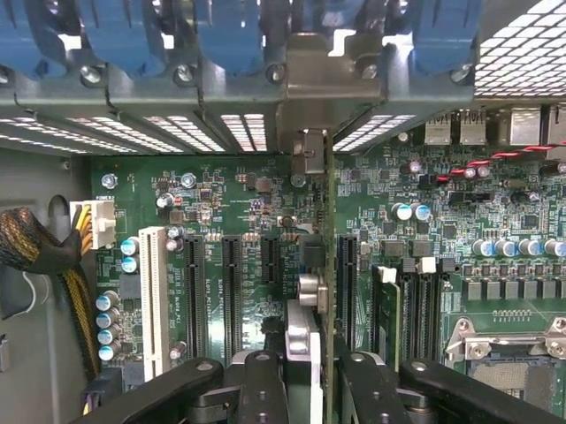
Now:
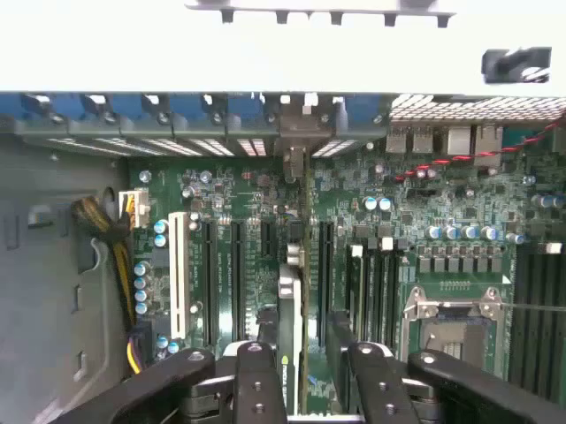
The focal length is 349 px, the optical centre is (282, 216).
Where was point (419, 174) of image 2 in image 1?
[468, 173]
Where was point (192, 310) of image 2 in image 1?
[172, 355]
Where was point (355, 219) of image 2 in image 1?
[382, 232]
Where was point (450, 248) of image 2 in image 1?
[505, 268]
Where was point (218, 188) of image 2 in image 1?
[205, 195]
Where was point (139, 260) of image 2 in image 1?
[104, 289]
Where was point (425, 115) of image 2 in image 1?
[487, 90]
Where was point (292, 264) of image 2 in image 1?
[306, 304]
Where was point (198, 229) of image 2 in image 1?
[179, 248]
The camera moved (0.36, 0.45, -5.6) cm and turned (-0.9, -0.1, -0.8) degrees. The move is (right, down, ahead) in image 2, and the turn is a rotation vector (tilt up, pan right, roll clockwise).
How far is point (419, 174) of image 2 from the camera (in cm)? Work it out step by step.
Same point in image 1: (468, 173)
Lens distortion: small
With the camera's turn undone = (468, 173) rotated by (0.9, 0.1, 0.8) degrees = (470, 170)
Shift in x = 470 - 419 = 51 px
Pixels from centre = 470 - 282 = 188 px
Depth = (focal length × move right - pixels from centre × move ahead) / shift = (349 × 0.36 - 188 × (-5.6)) / 51 = (125.64 - (-1052.8)) / 51 = 1178.44 / 51 = 23.1 cm
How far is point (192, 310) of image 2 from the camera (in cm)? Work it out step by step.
Same point in image 1: (172, 355)
Lens distortion: small
With the camera's turn undone = (172, 355) rotated by (0.9, 0.1, 0.8) degrees = (171, 347)
Shift in y = 347 - 310 = 37 px
Pixels from centre = 347 - 216 = 131 px
Depth = (focal length × move down - pixels from centre × move ahead) / shift = (349 × 0.45 - 131 × (-5.6)) / 37 = (157.05 - (-733.6)) / 37 = 890.65 / 37 = 24.1 cm
